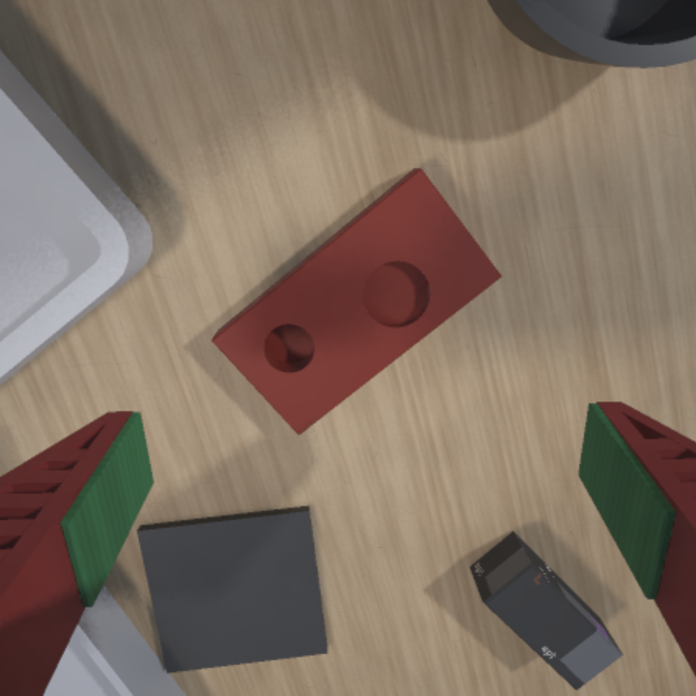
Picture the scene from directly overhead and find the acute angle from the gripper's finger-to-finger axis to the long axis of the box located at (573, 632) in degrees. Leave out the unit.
48
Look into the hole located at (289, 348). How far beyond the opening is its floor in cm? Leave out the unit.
1
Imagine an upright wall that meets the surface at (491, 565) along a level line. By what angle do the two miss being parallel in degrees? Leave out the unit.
0
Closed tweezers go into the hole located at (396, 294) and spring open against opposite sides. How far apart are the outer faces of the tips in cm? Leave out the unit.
2
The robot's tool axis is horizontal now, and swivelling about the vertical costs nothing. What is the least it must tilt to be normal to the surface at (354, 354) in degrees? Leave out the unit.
90
